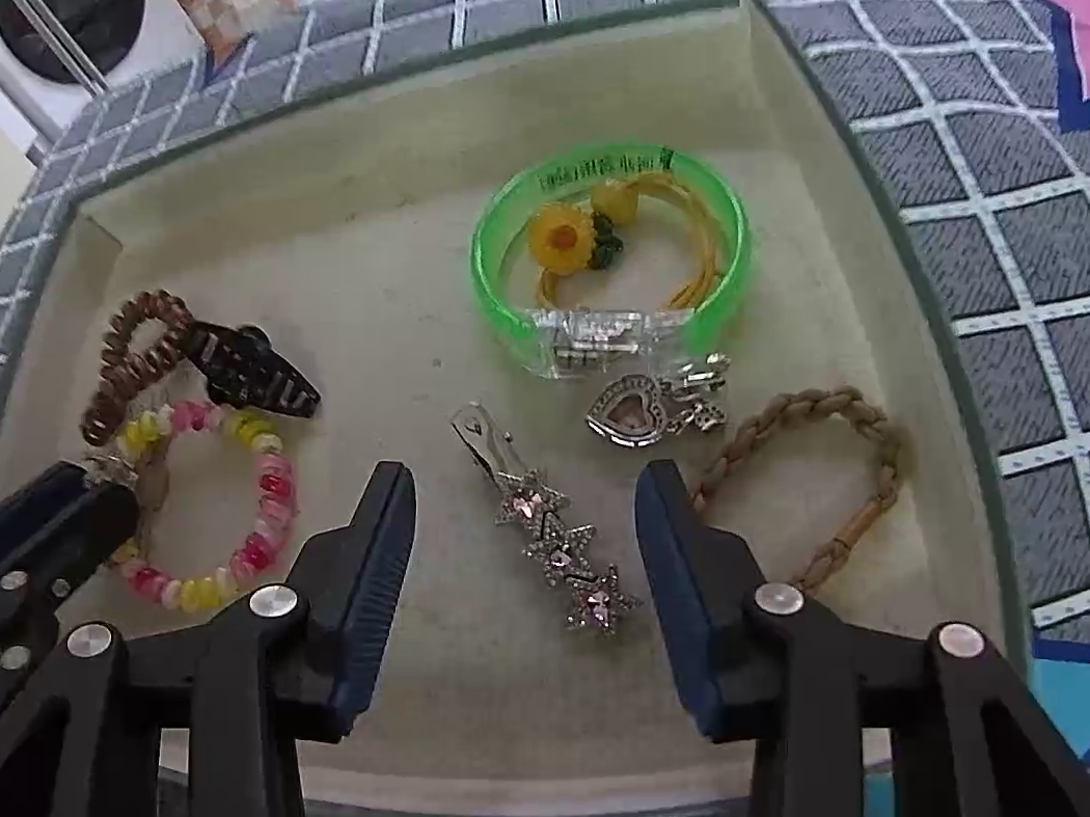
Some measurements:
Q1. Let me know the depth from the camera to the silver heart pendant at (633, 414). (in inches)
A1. I'd estimate 5.7 inches.

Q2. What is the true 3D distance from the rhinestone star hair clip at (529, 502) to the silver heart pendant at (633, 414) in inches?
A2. I get 1.2 inches.

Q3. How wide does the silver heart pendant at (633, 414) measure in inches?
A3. Just about 0.7 inches.

